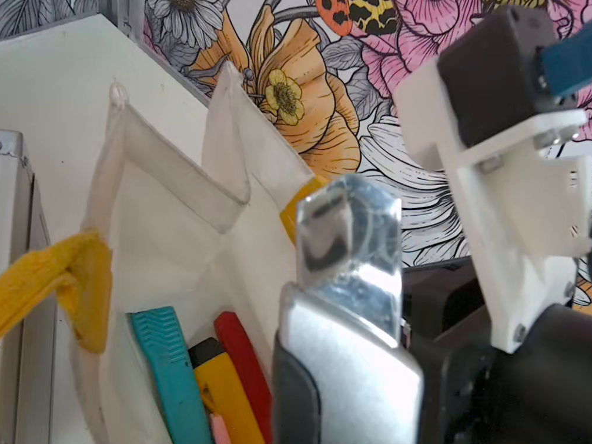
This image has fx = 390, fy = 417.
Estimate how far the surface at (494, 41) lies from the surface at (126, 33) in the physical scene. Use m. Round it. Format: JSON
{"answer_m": 0.61}
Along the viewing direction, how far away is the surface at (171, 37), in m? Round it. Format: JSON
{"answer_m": 0.59}
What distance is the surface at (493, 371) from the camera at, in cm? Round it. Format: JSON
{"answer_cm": 12}
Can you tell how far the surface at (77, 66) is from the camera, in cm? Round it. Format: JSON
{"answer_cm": 51}
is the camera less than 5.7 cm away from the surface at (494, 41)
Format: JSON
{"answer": false}
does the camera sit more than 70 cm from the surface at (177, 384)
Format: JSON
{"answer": false}
